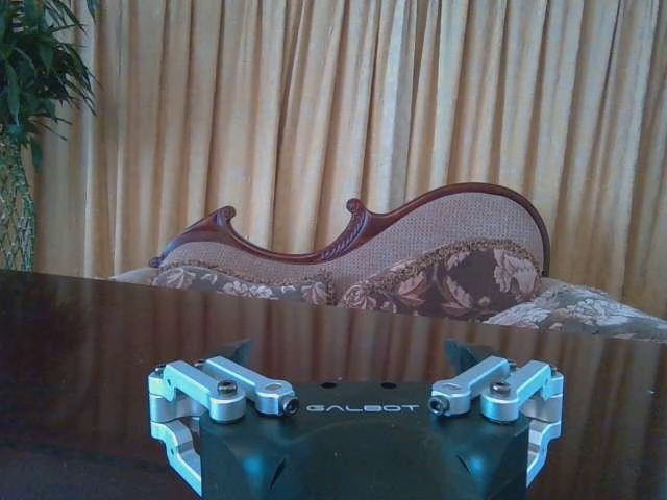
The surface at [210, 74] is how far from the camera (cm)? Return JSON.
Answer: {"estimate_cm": 226.1}
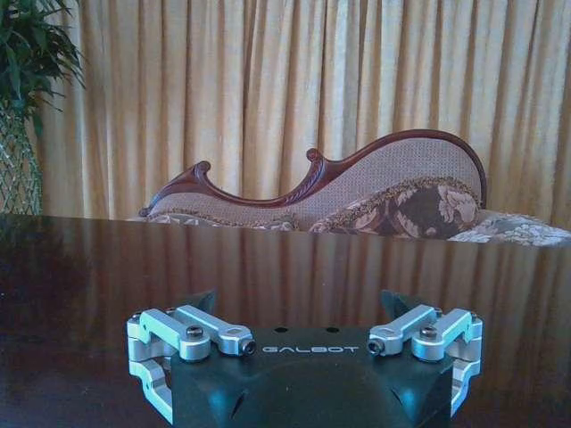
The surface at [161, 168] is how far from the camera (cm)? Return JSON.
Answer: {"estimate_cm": 236.6}
